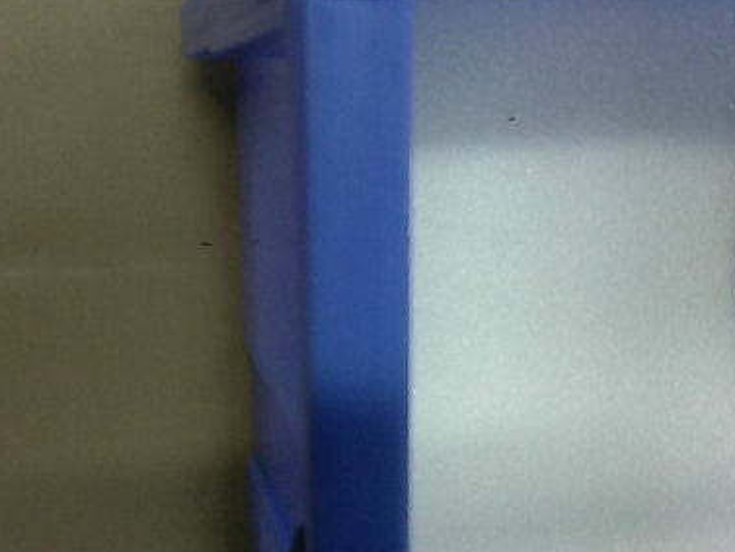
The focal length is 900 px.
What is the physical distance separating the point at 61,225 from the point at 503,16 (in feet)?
0.42

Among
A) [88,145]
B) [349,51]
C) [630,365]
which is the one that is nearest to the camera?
[349,51]

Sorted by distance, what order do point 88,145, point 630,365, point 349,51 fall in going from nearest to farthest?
1. point 349,51
2. point 88,145
3. point 630,365

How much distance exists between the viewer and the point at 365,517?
0.341 ft

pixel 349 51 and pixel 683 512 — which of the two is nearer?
pixel 349 51

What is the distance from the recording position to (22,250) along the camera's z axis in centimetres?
22.3

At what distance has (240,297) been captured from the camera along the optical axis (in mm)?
242

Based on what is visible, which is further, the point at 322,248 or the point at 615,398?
the point at 615,398

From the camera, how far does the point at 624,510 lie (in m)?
0.28

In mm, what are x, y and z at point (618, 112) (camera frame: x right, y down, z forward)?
(68, -45, 254)

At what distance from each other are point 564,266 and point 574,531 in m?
0.08

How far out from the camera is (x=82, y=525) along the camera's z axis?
0.24m

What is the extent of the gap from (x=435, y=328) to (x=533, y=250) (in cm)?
3.5

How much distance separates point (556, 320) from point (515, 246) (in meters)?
0.03

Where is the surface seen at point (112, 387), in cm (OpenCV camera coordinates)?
(-6.8, 3.0, 23.5)

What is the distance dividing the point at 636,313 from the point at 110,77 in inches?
6.34

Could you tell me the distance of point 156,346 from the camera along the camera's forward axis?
9.33 inches

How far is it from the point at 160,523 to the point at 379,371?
166 mm

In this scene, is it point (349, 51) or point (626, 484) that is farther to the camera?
point (626, 484)

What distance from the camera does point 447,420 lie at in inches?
10.16

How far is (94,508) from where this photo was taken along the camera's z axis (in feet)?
0.79

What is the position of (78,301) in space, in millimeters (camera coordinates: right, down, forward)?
(-75, 7, 229)

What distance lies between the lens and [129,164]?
227 millimetres
